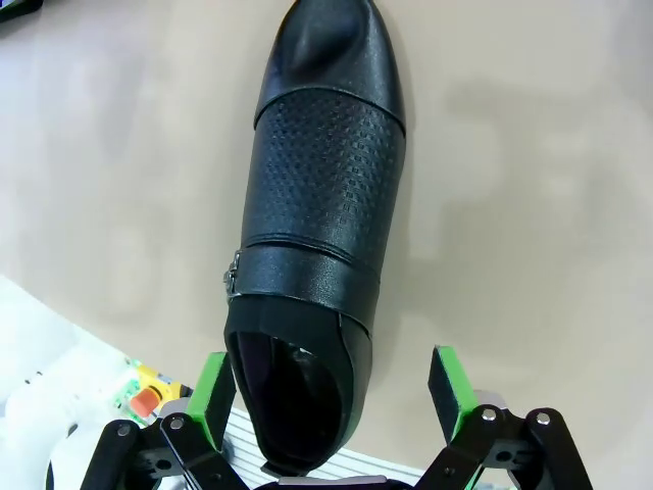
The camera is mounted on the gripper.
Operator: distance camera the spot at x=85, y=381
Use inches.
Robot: The camera is 20.4 in from the spot at x=85, y=381.
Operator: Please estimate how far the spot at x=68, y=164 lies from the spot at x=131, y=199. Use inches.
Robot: 4.1 in
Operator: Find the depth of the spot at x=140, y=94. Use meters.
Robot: 0.247 m or so.
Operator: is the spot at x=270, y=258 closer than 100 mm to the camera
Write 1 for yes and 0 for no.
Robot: 0
